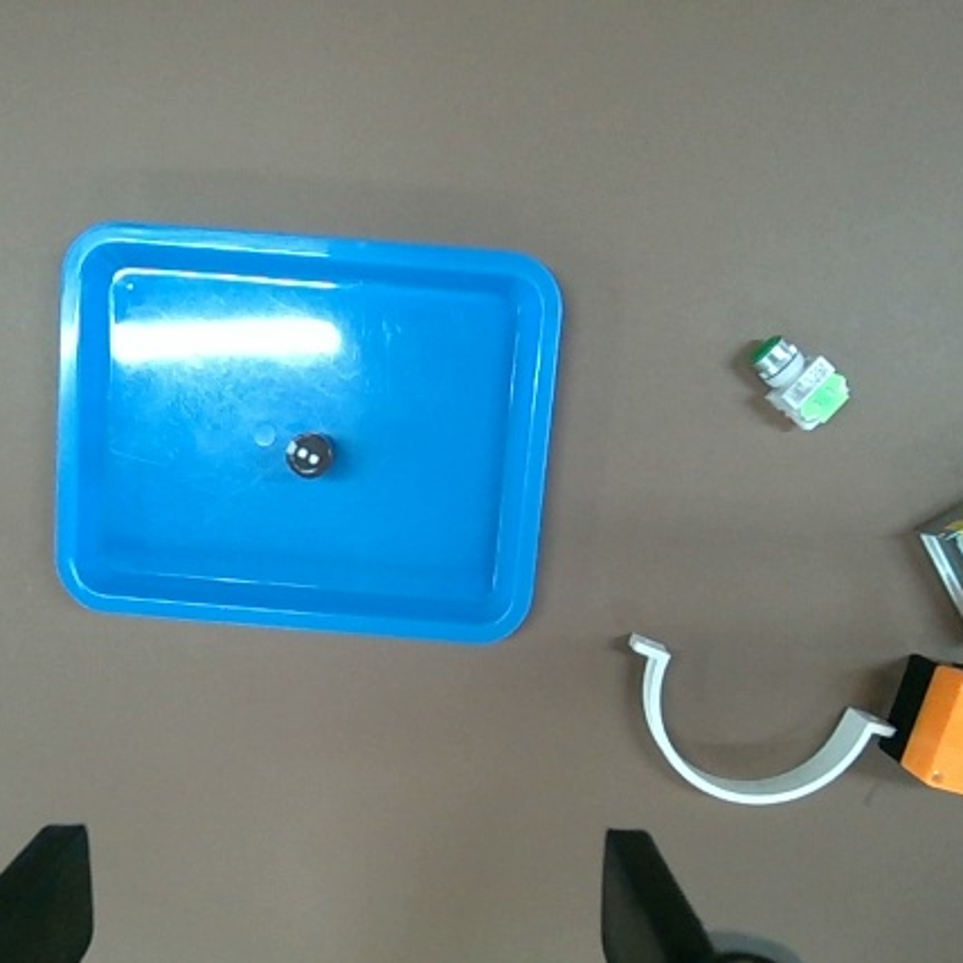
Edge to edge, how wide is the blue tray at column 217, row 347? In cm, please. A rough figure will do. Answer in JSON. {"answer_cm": 33}
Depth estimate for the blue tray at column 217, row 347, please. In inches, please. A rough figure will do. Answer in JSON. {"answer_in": 24}
